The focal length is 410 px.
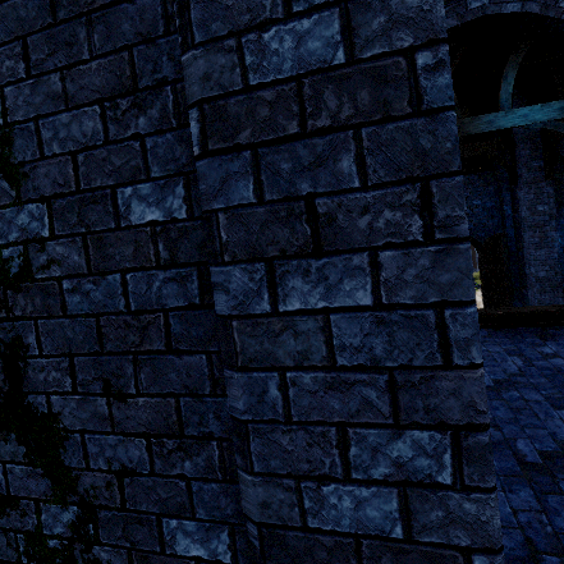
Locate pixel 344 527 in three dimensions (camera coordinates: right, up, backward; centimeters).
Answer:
(19, -80, -147)

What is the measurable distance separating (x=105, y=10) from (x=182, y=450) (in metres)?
2.00

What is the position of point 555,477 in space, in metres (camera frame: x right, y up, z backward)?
(2.04, -1.45, -3.50)

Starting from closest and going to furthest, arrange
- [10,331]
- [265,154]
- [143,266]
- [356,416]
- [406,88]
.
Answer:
[406,88] < [265,154] < [356,416] < [143,266] < [10,331]

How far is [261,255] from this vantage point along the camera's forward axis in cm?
136

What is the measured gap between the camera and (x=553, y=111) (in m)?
9.41

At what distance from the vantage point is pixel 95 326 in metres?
1.91

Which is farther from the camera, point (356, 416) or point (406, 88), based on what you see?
point (356, 416)

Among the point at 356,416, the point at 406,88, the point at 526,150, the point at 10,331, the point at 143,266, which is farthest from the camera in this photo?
the point at 526,150

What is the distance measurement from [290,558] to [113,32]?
2.18 meters

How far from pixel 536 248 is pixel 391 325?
15.9m

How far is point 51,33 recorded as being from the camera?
169 cm

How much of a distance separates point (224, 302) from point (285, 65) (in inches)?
31.6

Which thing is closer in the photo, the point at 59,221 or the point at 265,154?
the point at 265,154

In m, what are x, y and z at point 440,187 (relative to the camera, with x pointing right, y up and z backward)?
(0.45, 0.28, -1.20)

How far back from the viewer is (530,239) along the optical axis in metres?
14.8

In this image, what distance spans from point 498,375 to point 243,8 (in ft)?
17.4

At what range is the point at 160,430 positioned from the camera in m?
1.92

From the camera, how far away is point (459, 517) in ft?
4.50

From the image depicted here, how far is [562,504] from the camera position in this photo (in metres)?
3.23

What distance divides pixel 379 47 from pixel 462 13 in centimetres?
967

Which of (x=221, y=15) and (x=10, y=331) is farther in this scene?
(x=10, y=331)

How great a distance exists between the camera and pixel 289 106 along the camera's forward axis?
1.25 metres
